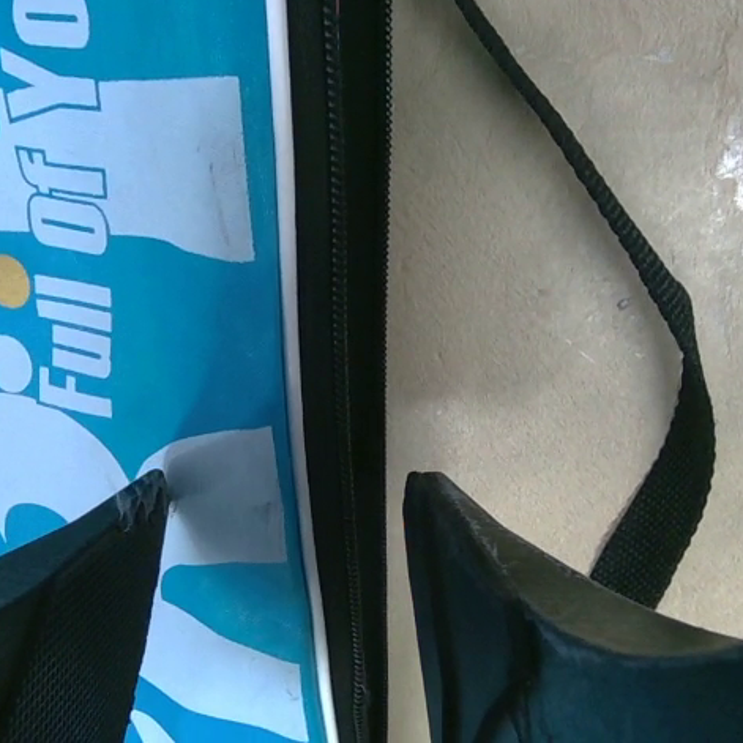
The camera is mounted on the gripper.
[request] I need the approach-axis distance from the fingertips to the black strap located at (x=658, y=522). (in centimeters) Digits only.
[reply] 0.8
